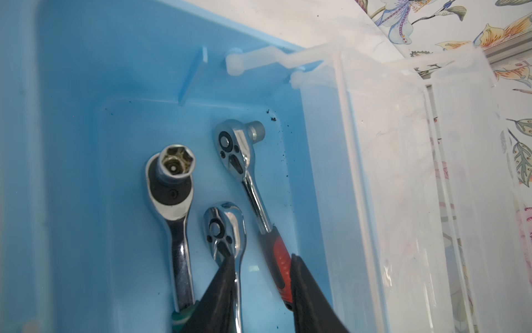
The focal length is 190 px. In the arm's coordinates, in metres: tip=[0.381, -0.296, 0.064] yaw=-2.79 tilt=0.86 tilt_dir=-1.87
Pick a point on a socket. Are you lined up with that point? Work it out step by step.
Socket: at (176, 163)
Going straight down, the gripper lands at: (234, 255)
Error right in the image ≈ -0.040 m
Error up in the image ≈ 0.050 m
Image right, in the arm's axes = (cos(yaw), sin(yaw)) = (cos(-2.79), sin(-2.79)) = (-0.939, -0.344)
Image up, in the arm's axes = (-sin(yaw), cos(yaw)) = (0.344, -0.939)
Move = error right * image right + error up * image up = -0.040 * (-0.939, -0.344) + 0.050 * (0.344, -0.939) = (0.055, -0.033) m
New position = tip + move = (0.381, -0.296) + (0.055, -0.033) = (0.436, -0.329) m
Length of the move = sqrt(0.055^2 + (-0.033)^2) = 0.064 m
Lined up (within 0.02 m)? 0.064 >= 0.02, so no
